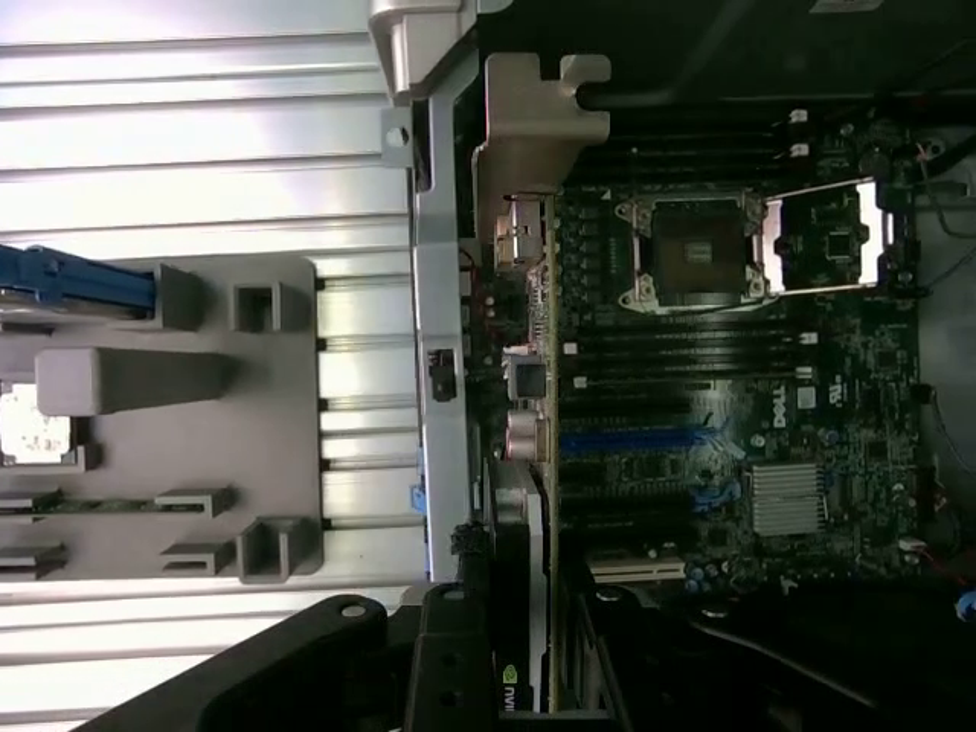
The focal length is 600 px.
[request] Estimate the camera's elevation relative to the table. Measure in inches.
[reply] 15.6 inches
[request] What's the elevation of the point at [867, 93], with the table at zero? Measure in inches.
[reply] 0.9 inches
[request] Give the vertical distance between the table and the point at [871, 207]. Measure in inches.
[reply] 2.5 inches
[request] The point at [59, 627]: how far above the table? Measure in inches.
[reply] 0.0 inches
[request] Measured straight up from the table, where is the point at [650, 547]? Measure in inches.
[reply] 0.7 inches
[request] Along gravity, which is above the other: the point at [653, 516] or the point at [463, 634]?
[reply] the point at [463, 634]
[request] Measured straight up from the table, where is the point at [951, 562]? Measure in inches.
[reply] 0.6 inches
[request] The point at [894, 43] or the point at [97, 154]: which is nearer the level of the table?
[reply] the point at [97, 154]
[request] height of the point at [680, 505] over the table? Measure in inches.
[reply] 0.7 inches
